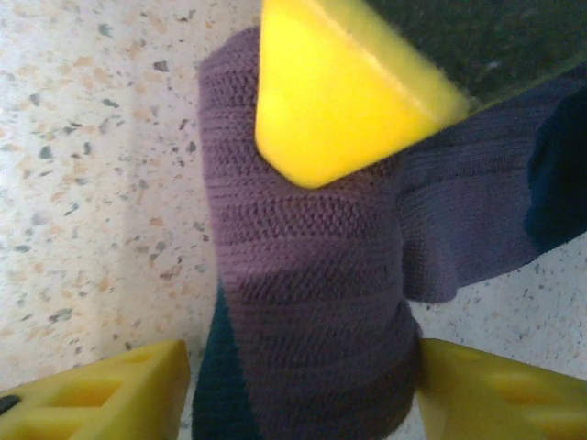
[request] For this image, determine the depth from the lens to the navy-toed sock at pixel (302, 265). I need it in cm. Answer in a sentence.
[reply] It's about 6.9cm away.
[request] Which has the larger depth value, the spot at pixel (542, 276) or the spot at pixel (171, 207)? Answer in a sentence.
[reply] It's the spot at pixel (542, 276).
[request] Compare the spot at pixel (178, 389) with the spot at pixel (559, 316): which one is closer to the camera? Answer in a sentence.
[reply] That's the spot at pixel (178, 389).
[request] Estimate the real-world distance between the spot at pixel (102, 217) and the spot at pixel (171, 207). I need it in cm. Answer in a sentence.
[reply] They're about 1.7cm apart.
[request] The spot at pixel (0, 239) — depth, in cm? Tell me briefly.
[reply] Somewhere near 8.5cm.
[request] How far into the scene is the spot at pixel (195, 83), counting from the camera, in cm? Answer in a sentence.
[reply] I'd say 9.6cm.
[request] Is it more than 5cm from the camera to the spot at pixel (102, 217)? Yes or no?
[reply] Yes.
